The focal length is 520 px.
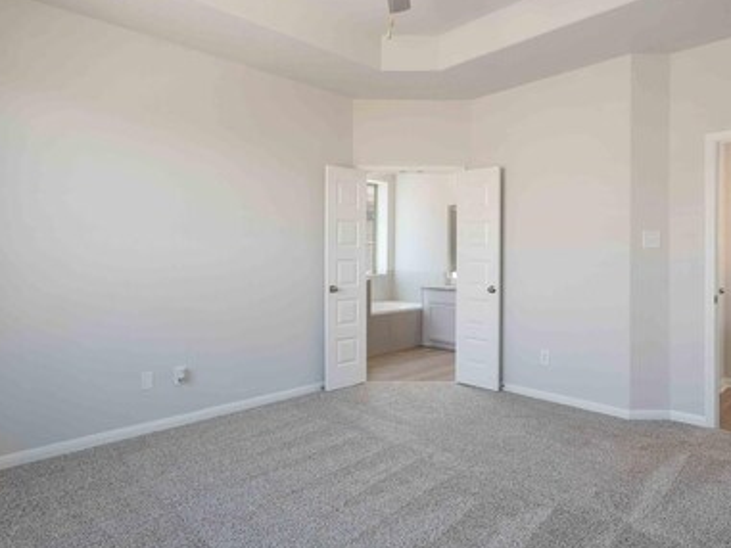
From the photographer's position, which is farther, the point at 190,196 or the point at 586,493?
the point at 190,196

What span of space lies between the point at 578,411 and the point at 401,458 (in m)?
1.69

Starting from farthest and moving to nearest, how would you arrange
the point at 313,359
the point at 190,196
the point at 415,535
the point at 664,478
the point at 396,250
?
the point at 396,250
the point at 313,359
the point at 190,196
the point at 664,478
the point at 415,535

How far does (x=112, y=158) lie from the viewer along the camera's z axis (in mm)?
3489

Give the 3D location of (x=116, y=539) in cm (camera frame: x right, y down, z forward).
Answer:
(-108, 116, 237)

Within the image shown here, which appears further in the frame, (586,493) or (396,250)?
(396,250)

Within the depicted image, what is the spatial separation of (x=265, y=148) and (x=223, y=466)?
2449 mm

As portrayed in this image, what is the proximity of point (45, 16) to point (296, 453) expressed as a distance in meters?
3.05

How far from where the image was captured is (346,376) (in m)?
4.83

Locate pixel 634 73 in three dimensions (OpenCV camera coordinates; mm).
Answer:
(1992, -1484, 3645)

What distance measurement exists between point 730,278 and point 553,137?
2.15 meters

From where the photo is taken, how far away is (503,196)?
4585 millimetres

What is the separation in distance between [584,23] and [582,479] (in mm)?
2759

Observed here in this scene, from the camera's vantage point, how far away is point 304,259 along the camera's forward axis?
4.58 m

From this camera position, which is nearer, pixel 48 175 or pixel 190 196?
pixel 48 175

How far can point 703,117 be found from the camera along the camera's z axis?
137 inches

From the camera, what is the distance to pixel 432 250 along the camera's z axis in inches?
292

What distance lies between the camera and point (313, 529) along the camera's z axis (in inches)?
93.4

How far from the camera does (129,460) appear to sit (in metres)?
3.23

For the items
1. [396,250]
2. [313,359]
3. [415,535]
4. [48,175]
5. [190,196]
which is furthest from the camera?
[396,250]

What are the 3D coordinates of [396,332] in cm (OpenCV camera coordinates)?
(42, 74, 664)

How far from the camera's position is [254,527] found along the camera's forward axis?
7.91ft

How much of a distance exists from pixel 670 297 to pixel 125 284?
3.88 meters
